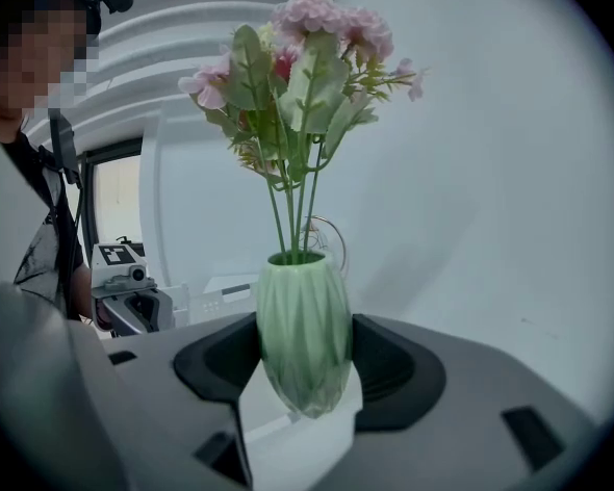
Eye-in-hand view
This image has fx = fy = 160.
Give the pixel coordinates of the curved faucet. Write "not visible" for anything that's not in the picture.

not visible

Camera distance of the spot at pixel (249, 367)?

2.9 inches

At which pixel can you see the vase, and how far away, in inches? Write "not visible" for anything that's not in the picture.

(304, 335), 2.7 inches

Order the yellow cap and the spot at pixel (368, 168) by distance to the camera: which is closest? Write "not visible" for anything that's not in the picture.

not visible

